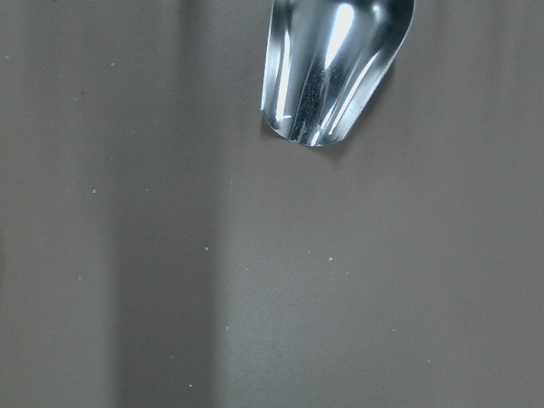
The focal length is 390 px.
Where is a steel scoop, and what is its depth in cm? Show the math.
Location: (333, 48)
Opposite edges: (265, 63), (383, 75)
Size in the image = √((383 − 265)² + (75 − 63)²) = 119 px
Real size ≈ 8.8 cm
Depth = focal length × real size / size in the image = 390 × 8.8 / 119 = 28.8 cm
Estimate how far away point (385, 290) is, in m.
0.327
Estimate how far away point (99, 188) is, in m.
0.321
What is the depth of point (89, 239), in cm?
32.5
